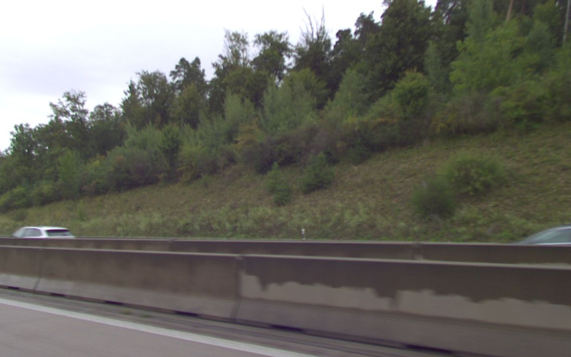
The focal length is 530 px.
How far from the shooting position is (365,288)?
6.77 meters

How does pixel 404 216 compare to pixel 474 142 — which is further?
pixel 474 142

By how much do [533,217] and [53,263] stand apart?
24277mm

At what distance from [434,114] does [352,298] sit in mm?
34781

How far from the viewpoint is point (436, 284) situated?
633 cm

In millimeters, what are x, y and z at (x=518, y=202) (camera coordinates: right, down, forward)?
(12171, 1308, 29370)

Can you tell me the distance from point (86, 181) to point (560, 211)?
4991 cm

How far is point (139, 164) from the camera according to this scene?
5653 cm

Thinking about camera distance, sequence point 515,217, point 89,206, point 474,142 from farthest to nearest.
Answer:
point 89,206 → point 474,142 → point 515,217

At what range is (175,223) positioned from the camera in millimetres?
43693

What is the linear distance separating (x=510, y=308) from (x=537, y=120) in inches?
1296

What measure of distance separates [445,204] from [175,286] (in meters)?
23.9

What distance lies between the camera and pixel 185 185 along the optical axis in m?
50.9

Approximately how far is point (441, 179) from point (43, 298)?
25754 mm

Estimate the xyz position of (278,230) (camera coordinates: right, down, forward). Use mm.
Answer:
(-535, 3461, 35971)

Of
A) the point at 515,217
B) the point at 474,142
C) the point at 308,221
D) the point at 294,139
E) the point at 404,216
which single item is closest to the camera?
the point at 515,217

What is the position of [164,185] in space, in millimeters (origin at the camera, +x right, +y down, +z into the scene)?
(-12359, 671, 52342)

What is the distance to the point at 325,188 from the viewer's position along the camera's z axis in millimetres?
38444

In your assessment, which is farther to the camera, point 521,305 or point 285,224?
point 285,224

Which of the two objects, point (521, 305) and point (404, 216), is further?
point (404, 216)

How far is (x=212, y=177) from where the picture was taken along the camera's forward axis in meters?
50.1

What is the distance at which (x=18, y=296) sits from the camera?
11.2 meters

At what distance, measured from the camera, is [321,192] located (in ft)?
126
